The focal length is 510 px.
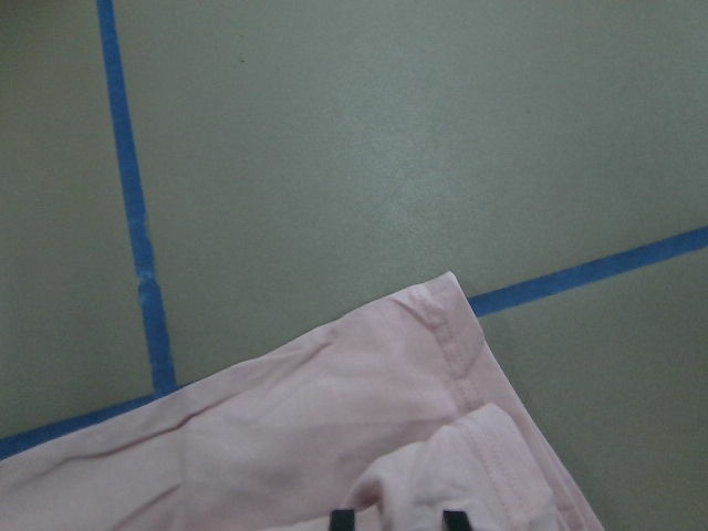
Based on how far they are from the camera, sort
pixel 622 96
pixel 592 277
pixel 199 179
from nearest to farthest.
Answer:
1. pixel 592 277
2. pixel 199 179
3. pixel 622 96

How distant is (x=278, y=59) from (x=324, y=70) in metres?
0.03

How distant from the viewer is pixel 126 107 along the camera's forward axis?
0.948 ft

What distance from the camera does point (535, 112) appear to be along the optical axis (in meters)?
0.28

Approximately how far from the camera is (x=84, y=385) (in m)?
0.22

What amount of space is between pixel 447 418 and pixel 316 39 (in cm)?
23.3

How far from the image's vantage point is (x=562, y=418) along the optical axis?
0.694 feet

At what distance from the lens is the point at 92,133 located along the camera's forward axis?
0.28 m

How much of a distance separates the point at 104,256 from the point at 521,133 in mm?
224

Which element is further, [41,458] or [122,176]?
[122,176]

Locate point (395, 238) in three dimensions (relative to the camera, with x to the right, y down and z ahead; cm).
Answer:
(1.9, -1.3, 24.9)

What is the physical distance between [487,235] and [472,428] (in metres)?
0.10

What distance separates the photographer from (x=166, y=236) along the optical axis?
25.2cm

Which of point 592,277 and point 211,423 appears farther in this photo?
point 592,277

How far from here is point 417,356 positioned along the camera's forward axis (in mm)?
221

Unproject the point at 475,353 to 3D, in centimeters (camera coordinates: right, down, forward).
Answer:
(5.2, 3.9, 22.1)

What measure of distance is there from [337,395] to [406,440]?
3.3 centimetres

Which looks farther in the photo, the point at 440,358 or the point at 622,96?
the point at 622,96

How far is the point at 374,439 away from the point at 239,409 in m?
0.06

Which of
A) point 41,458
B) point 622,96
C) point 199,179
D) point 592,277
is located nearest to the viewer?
point 41,458

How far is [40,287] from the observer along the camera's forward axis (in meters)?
0.24

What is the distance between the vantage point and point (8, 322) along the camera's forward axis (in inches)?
9.14

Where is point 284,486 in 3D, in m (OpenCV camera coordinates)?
(-0.028, 0.087, 0.199)
